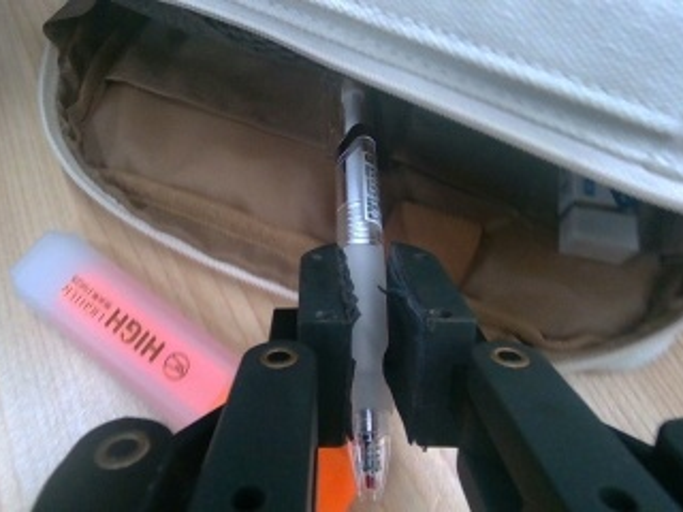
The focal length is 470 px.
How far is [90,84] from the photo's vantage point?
161 mm

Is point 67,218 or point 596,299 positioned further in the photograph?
point 67,218

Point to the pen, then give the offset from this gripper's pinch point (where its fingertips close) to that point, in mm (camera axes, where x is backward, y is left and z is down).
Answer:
(359, 201), offset (12, 1, -18)

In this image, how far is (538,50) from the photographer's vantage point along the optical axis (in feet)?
0.250

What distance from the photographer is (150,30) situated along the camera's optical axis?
17.0 cm

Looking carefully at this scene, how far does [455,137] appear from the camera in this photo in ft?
0.481

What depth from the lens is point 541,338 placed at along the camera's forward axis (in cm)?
12.5

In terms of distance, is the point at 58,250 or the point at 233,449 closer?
the point at 233,449

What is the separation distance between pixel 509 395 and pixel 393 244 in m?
0.044

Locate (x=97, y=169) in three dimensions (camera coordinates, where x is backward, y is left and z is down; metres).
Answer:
(-0.150, 0.081, -0.029)

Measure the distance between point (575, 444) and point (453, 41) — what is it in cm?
6.4

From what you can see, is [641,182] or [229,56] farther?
[229,56]

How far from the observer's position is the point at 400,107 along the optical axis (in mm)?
150

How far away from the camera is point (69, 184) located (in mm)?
162

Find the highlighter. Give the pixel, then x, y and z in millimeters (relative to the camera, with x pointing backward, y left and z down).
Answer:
(122, 325), at (-127, 61, 19)

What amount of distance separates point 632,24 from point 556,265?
75mm

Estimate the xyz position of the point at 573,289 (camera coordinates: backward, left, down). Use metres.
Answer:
(-0.132, -0.064, 0.009)

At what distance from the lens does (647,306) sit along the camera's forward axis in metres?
0.128

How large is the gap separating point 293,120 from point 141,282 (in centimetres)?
7.3
